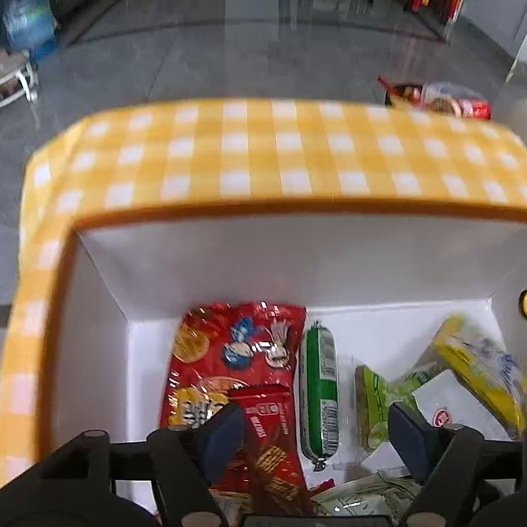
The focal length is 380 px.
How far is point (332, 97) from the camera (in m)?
1.156
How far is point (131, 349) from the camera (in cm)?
24.5
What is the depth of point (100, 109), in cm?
100.7
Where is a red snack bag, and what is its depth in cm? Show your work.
Pixel: (226, 348)
Opposite edges: (171, 356), (293, 377)
Size in pixels = √((293 − 171)² + (377 − 356)²) = 124 px
Actual size ≈ 7.6 cm
Distance = focal length × actual size / size in pixels = 380 × 7.6 / 124 = 23.3 cm
